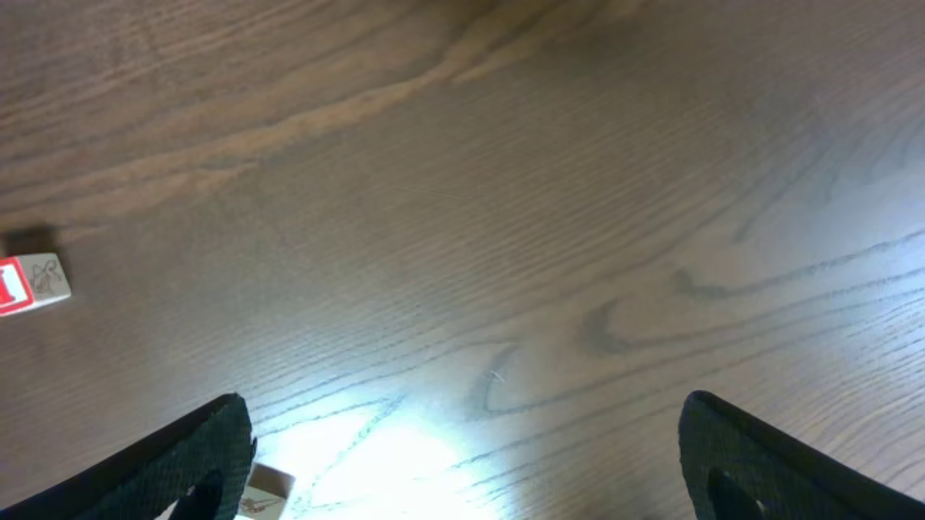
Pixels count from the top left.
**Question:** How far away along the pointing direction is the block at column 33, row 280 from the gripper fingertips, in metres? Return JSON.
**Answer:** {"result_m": 0.167}

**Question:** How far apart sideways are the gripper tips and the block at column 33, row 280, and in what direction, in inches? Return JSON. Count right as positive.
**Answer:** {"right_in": -9.8}

